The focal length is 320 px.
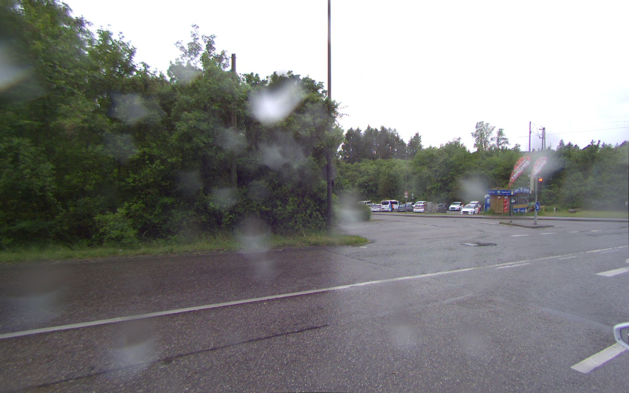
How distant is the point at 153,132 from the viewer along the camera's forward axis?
11.2 meters

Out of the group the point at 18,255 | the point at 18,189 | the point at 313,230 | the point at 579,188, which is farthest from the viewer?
the point at 579,188

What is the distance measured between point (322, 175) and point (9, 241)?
8.94 metres

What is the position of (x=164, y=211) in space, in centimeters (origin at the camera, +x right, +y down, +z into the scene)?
(-470, 38, 996)

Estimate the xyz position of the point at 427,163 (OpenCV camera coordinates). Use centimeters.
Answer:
(2626, -815, 7639)

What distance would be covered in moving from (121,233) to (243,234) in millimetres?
3262

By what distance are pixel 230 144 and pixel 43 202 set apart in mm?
5423

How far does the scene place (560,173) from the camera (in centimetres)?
5301

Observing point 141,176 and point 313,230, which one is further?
point 313,230

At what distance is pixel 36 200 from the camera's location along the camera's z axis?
28.6 ft

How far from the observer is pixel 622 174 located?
49.0 meters

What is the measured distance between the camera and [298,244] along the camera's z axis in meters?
10.0

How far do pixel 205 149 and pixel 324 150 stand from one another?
3.89 m

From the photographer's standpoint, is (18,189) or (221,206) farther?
(221,206)

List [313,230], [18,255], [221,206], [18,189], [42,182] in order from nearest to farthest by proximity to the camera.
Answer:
[18,255] < [42,182] < [18,189] < [221,206] < [313,230]

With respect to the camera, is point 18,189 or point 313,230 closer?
point 18,189

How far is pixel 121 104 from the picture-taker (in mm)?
8754

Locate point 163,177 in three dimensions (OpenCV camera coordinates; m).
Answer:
(-4.48, -0.59, 9.43)

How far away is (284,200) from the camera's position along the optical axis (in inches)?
453

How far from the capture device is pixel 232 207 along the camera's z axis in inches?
444

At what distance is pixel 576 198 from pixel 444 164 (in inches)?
844

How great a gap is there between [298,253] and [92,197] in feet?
20.4

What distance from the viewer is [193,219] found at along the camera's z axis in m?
10.2
